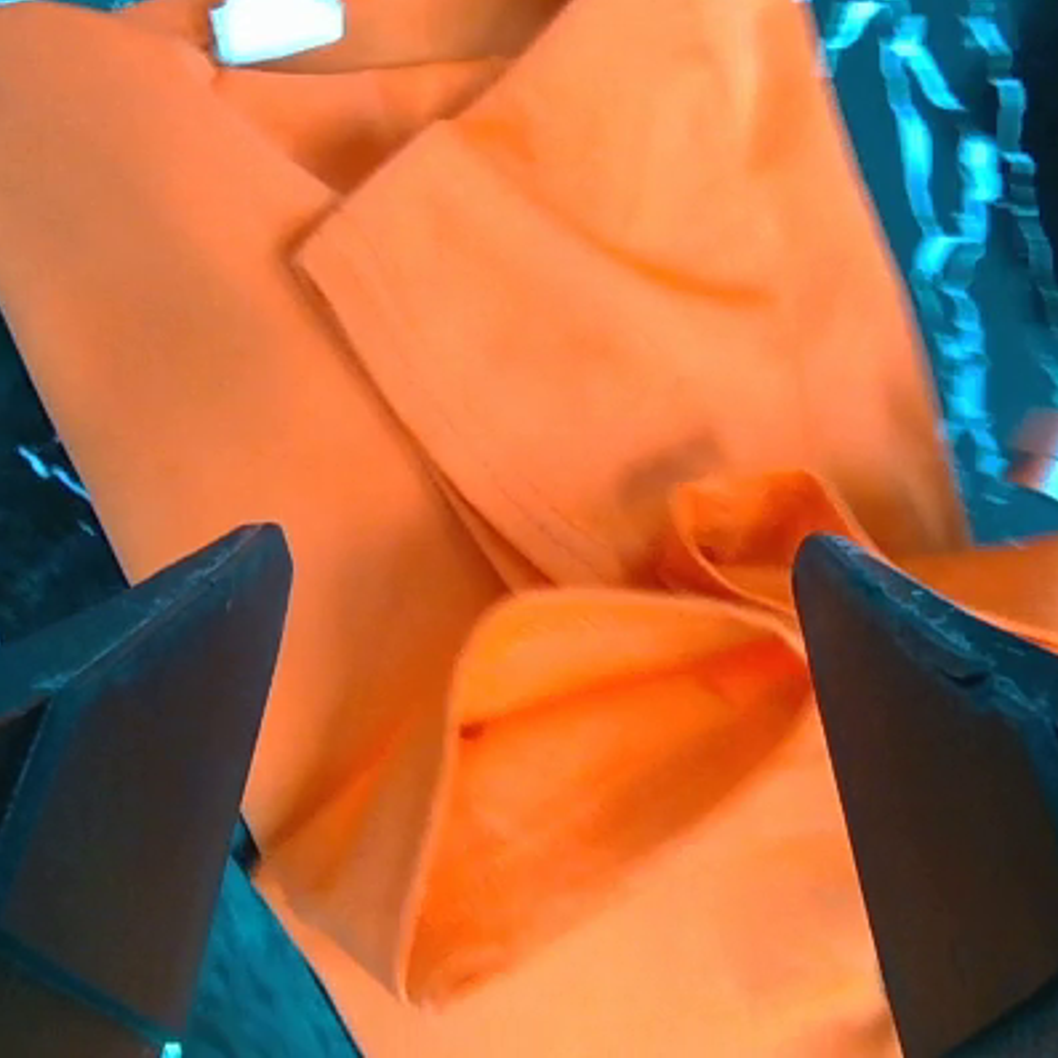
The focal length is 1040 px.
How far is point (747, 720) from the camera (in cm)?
23.1
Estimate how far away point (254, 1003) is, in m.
0.226
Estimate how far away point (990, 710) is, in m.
0.088
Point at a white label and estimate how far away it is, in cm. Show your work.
Position in the image: (270, 14)
Opposite edges: (211, 24), (343, 9)
Size in the image = √((343 − 211)² + (24 − 9)²) = 133 px
Physical size ≈ 2.9 cm
Distance from the camera = focal length × physical size / size in the image = 1040 × 2.9 / 133 = 22.7 cm
